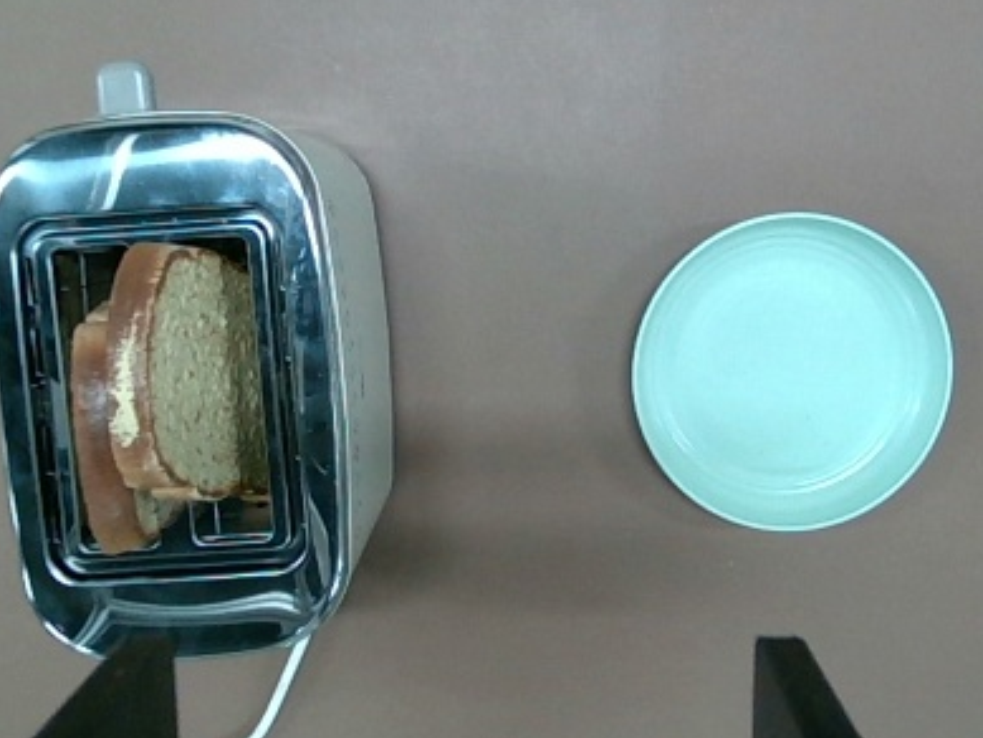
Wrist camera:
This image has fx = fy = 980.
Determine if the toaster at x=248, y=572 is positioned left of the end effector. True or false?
True
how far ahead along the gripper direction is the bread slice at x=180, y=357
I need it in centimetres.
24.3cm
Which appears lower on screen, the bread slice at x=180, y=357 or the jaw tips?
The jaw tips
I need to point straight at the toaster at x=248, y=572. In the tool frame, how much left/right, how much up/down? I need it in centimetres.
Left by 11.7cm, then down by 9.4cm
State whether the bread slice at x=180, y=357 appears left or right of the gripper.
Left
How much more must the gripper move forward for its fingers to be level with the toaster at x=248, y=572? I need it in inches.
10.7in
